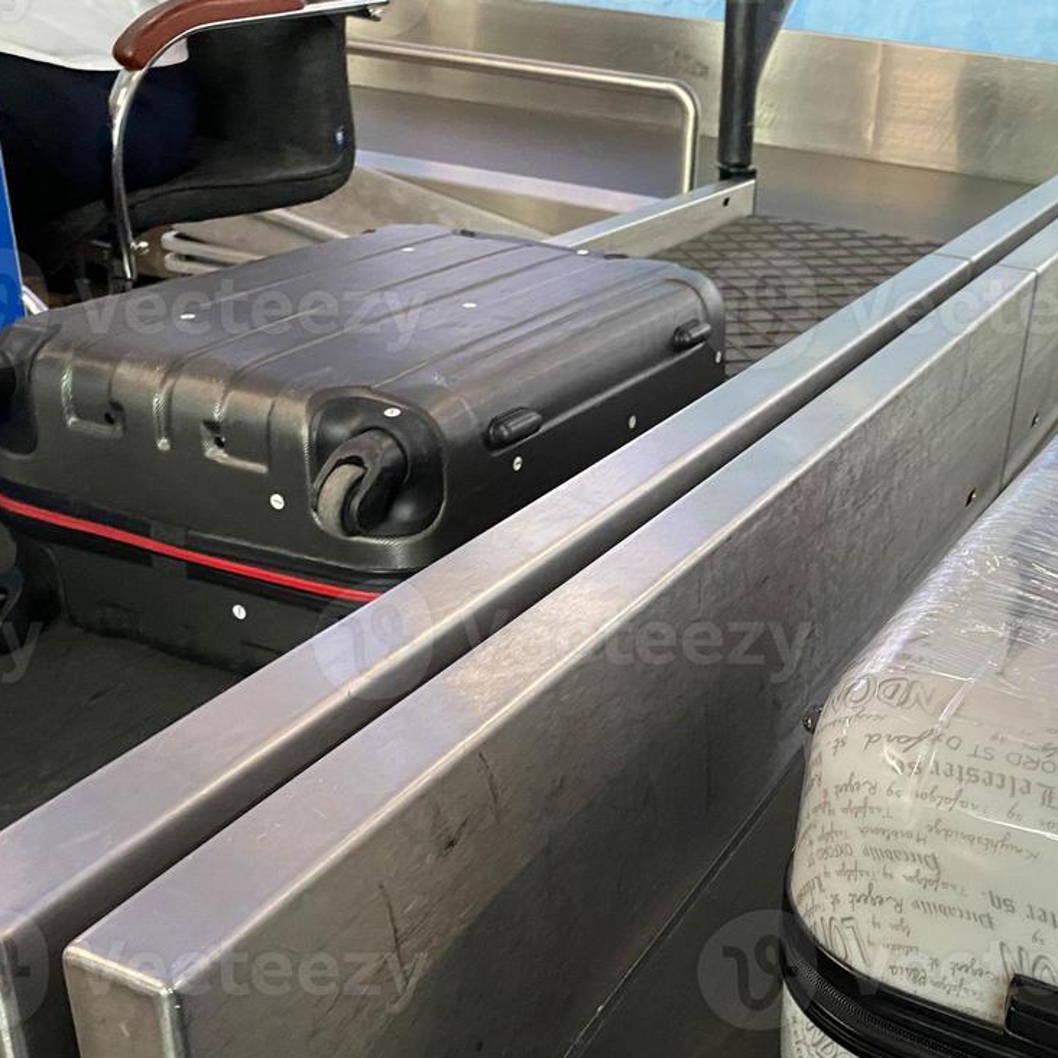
Find the distance between the black suitcase near 307,425 and the camera.
Around 119.4cm
What's the real length of the black suitcase near 307,425, longest dimension?
Around 51.9cm
